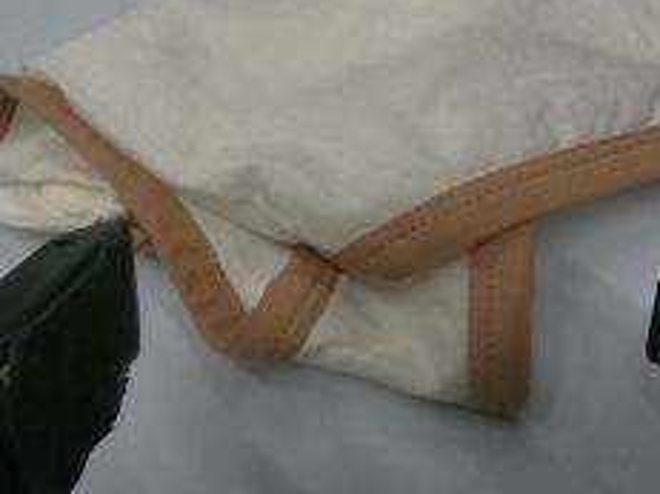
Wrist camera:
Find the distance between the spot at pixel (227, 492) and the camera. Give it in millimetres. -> ~117 mm.
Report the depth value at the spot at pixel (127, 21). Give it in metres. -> ~0.164 m.
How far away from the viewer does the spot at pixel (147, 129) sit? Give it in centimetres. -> ~14.9 cm.
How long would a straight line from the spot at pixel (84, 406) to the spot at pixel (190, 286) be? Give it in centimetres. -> ~5.7 cm.
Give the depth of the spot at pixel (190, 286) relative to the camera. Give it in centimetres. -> ~13.3 cm.
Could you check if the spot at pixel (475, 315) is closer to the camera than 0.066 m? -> No.
